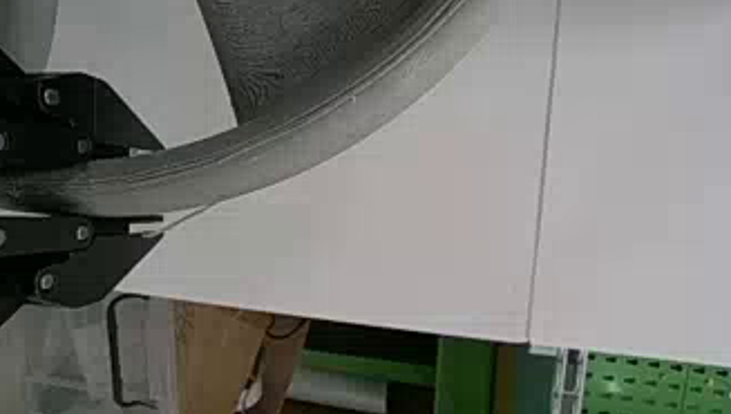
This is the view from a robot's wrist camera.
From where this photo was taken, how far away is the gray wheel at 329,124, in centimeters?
About 11.1 centimeters.

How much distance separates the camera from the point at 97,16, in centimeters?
About 37.9 centimeters.

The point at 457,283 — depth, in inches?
About 14.1 inches.

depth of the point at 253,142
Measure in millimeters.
About 110 millimeters.

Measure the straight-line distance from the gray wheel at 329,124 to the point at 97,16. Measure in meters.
About 0.366 meters.

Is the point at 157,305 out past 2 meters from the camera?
No.

